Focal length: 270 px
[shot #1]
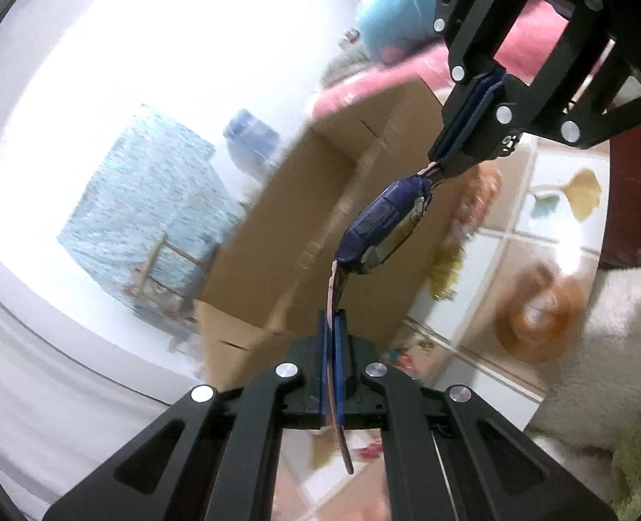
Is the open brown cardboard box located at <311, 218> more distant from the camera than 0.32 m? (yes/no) Yes.
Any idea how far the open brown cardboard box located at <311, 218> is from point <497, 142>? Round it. I'd say 0.4 m.
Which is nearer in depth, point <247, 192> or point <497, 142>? Point <497, 142> is closer.
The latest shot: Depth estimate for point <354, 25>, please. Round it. 2.1 m from the camera.
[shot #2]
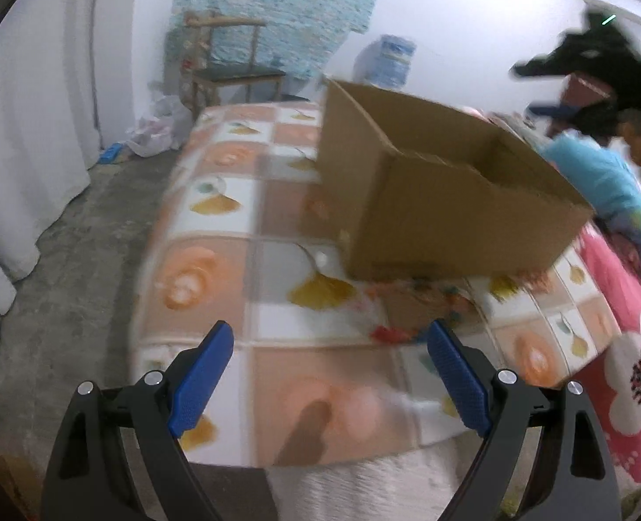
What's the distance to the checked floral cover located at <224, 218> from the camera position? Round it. 0.3 m or so.
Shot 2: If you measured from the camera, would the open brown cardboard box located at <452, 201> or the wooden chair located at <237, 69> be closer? Should be the open brown cardboard box.
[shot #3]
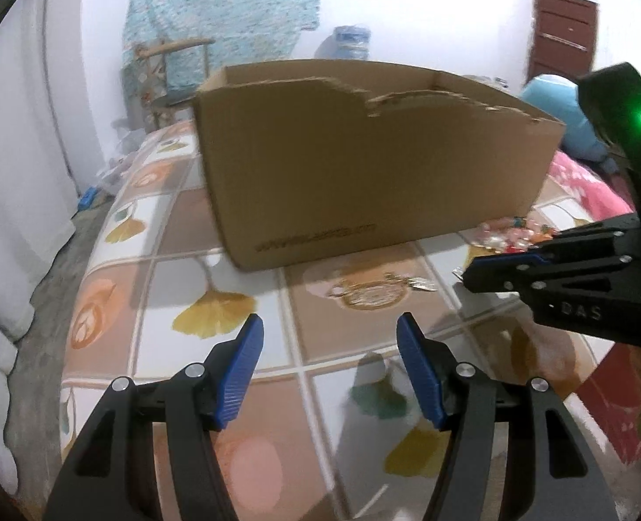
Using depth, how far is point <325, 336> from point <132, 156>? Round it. About 1.6 m.
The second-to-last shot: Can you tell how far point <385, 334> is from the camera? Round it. Approximately 0.2 m.
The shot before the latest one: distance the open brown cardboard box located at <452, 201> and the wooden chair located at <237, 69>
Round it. Around 1.5 m.
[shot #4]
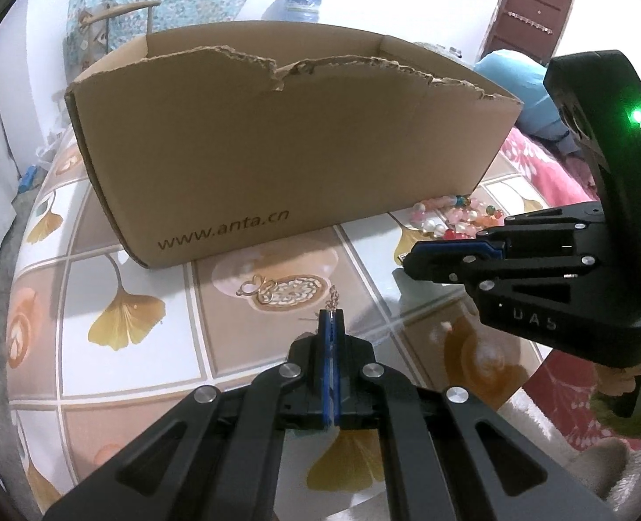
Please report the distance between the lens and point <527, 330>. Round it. It's 0.1 m away.
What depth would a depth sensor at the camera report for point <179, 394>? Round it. Depth: 0.1 m.
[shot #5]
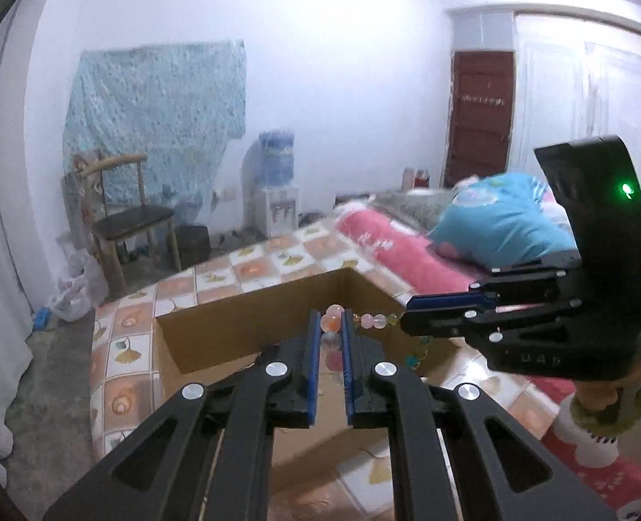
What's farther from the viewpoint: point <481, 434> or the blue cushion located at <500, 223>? Probably the blue cushion located at <500, 223>.
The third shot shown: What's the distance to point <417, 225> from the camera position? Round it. Close to 0.2 m.
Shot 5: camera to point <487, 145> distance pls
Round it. 2.5 m or so.
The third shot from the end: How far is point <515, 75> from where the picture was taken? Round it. The camera is 1.9 m from point <515, 75>.
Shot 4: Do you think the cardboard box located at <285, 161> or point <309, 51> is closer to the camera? The cardboard box located at <285, 161>, by the look of it.
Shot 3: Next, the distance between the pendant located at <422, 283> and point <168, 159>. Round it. Straight line: 0.3 m.
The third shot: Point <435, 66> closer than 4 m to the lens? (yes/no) Yes.
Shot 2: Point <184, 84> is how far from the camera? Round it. Estimated at 1.3 m.
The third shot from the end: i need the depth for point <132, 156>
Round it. Depth: 1.1 m.
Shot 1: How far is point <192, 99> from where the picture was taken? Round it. 1.7 m from the camera.
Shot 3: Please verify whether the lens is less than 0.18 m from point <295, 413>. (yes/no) Yes.
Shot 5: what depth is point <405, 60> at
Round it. Somewhere near 2.2 m.
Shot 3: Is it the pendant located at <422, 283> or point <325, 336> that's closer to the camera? Point <325, 336>.
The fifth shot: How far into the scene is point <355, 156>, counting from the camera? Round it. Estimated at 2.4 m.
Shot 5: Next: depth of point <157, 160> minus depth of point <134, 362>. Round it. Just about 1.2 m.
